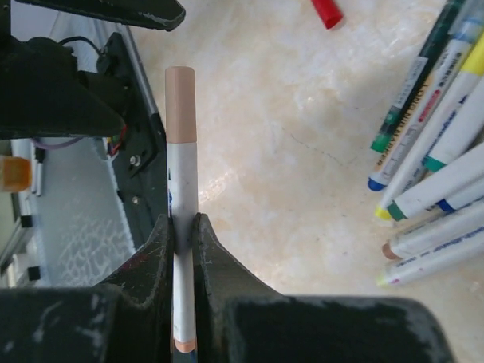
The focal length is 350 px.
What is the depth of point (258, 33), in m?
0.294
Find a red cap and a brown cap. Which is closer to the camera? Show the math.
Red cap: pixel (328, 11), depth ≈ 23.7 cm
Brown cap: pixel (180, 89), depth ≈ 13.7 cm
Comparison: 13.7 < 23.7
Closer to the camera: brown cap
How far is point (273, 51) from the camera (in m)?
0.283
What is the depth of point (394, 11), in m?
0.213
